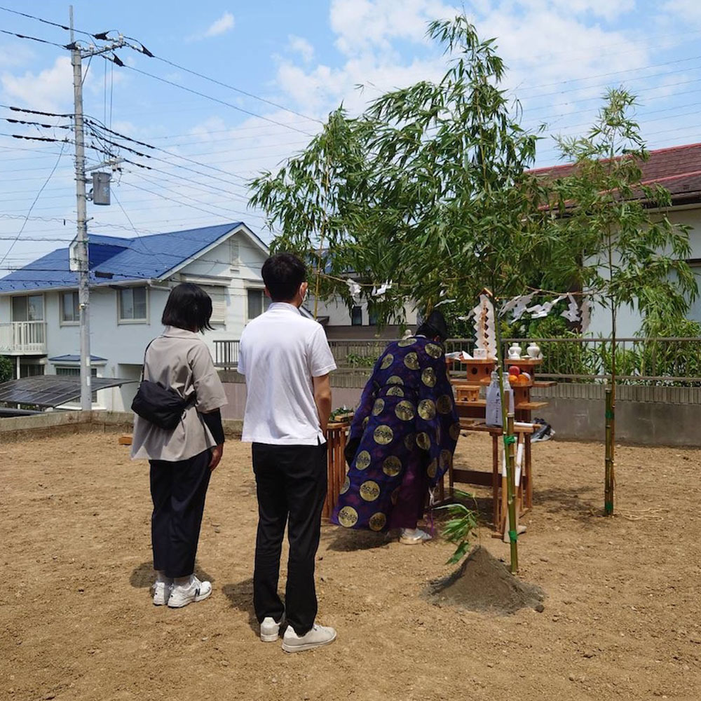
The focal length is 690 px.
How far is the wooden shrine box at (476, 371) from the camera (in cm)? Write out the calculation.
Edges: (461, 363), (495, 363)
Physical size ≈ 30.3 cm
Size in pixels = 495 - 461 = 34 px
Depth = focal length * physical size / size in pixels = 690 * 30.3 / 34 = 614.9 cm
